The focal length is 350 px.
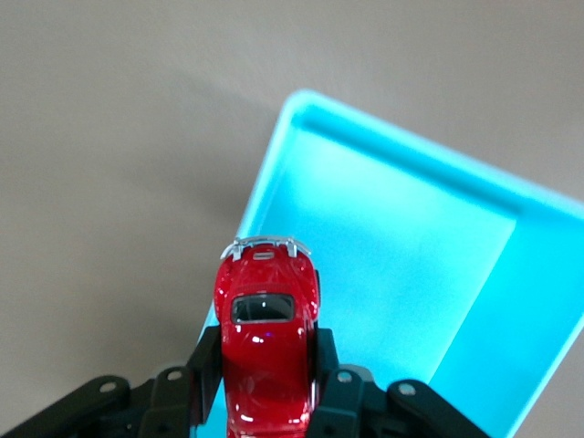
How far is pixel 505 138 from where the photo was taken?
312mm

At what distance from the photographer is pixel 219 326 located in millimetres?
155

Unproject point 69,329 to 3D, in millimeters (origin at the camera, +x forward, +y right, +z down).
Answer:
(351, -225, 110)

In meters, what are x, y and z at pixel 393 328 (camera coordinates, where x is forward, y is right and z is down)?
(0.348, 0.098, 0.107)

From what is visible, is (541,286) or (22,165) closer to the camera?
(541,286)

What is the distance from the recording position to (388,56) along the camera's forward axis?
0.298 m

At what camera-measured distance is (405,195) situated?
0.321 metres

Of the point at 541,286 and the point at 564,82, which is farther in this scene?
the point at 564,82

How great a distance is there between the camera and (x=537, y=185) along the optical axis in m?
0.321

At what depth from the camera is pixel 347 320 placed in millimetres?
347

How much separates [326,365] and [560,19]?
1.136ft

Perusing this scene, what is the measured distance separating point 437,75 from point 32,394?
1.659 ft

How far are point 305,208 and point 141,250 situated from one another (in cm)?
15.9

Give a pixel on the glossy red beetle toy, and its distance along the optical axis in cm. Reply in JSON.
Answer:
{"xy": [265, 350], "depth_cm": 13.9}

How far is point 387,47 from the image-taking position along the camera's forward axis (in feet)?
0.972

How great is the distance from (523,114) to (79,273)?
17.10 inches

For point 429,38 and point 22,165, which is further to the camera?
point 22,165

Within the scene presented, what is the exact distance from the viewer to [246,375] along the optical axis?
0.139m
